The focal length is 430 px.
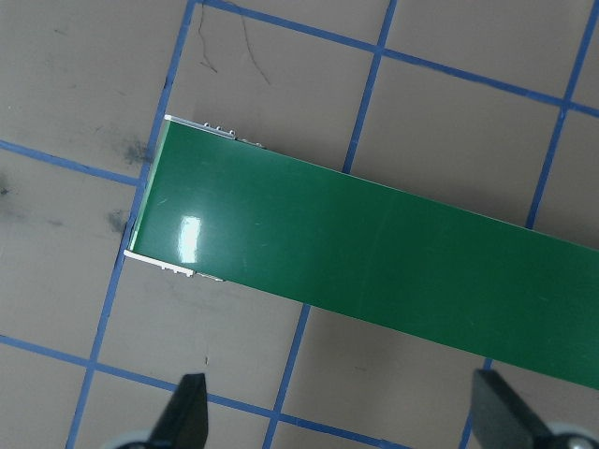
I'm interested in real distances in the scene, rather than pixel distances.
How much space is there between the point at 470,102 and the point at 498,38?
0.087 metres

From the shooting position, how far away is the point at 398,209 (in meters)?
0.476

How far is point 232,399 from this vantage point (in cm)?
54.6

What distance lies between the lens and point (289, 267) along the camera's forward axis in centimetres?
47.6

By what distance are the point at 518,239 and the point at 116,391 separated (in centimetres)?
51.6

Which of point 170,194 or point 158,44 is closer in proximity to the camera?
point 170,194

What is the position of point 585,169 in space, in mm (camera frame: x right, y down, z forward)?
(354, -66, 544)

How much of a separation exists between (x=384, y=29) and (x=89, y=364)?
1.835ft

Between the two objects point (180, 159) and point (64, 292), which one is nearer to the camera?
point (180, 159)

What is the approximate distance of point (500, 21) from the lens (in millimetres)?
540

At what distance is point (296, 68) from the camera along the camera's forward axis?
0.539 metres

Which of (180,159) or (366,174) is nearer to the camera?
(180,159)

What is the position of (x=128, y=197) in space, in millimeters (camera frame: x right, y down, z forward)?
(-220, -30, 540)

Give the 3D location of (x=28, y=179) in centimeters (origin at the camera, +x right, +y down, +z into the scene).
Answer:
(-34.4, -5.3, 53.7)

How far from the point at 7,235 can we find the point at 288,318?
0.366m

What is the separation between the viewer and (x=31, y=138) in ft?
1.760

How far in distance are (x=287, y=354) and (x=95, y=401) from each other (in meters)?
0.250

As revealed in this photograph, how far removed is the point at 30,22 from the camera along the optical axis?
53.4cm

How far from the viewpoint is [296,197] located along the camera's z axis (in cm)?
47.4

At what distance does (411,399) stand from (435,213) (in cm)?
24.5

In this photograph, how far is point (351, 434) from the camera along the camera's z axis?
1.797 feet
